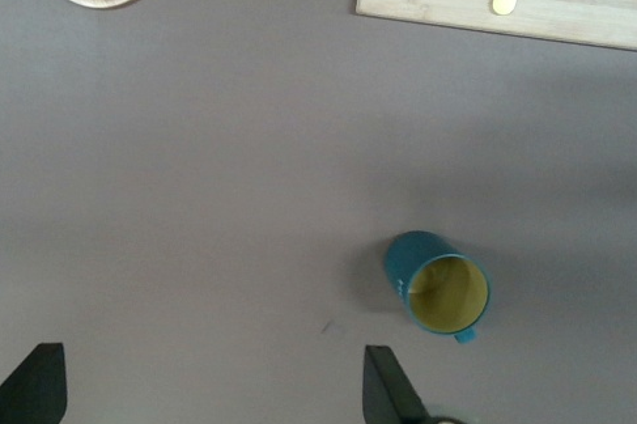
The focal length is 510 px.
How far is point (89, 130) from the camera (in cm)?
55.7
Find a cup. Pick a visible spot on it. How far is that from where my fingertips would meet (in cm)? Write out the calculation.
Where the fingertips would meet: pixel (214, 374), depth ≈ 16.4 cm
Cup: pixel (441, 284), depth ≈ 55.4 cm
Forward = object depth - fingertip depth = 55.4 - 16.4 = 39.0 cm
Right of the fingertips ≈ 22.4 cm
Down from the fingertips ≈ 5.0 cm
Distance = √(forward² + right² + down²) = √(39.0² + 22.4² + 5.0²) = 45.3 cm
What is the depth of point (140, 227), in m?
0.575
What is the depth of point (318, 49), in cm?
53.8
